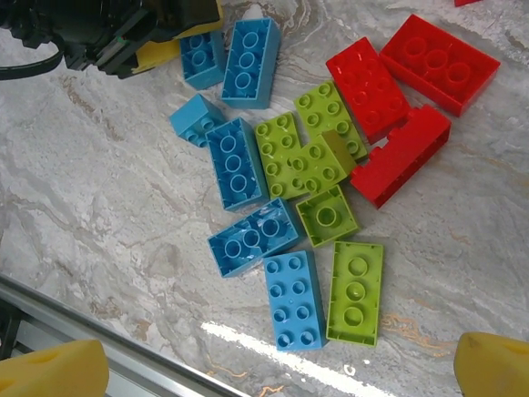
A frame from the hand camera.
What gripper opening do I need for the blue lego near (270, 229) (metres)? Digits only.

0.030

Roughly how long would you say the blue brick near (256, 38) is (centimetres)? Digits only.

6.7

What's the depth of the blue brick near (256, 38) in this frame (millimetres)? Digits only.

272

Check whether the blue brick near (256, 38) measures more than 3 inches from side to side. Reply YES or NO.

NO.

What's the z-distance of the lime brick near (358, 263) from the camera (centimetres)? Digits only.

23.3

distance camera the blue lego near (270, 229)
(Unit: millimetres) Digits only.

249

